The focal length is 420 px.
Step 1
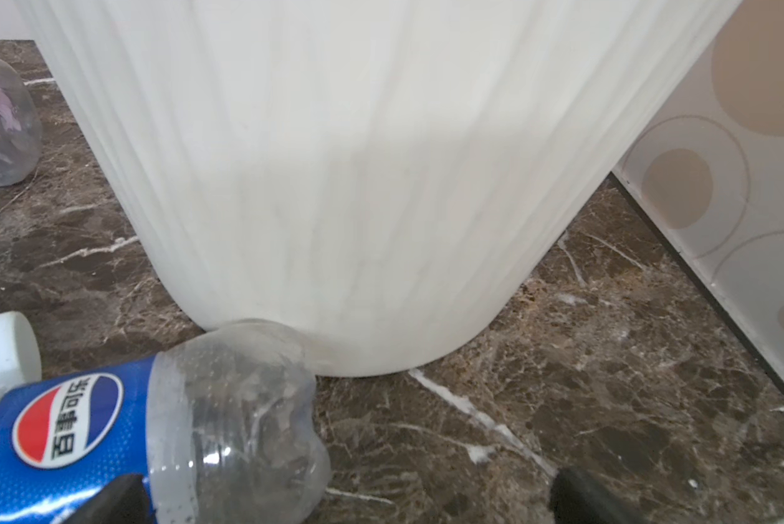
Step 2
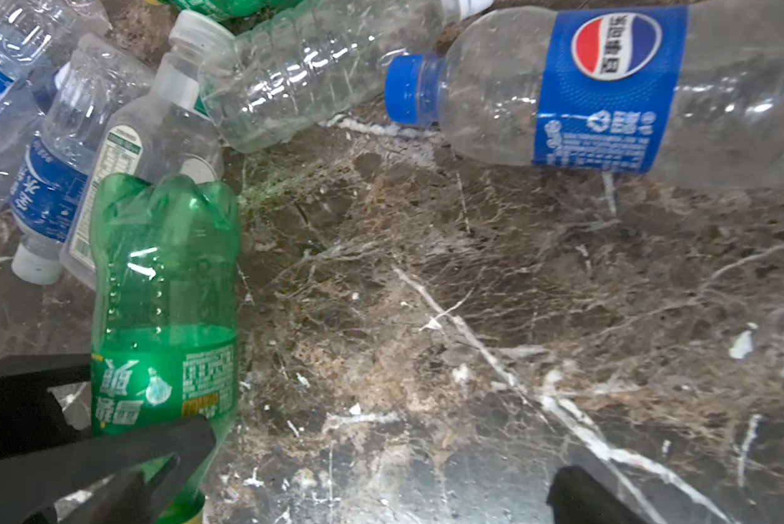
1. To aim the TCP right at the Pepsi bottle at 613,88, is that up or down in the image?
Shift up.
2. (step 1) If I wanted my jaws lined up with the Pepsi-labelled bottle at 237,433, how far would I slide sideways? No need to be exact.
Probably 3 centimetres left.
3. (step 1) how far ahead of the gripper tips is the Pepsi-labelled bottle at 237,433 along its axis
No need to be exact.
The Pepsi-labelled bottle at 237,433: 2 centimetres.
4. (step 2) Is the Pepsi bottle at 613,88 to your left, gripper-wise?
no
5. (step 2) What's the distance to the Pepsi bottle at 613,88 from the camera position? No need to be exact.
About 14 centimetres from the camera.
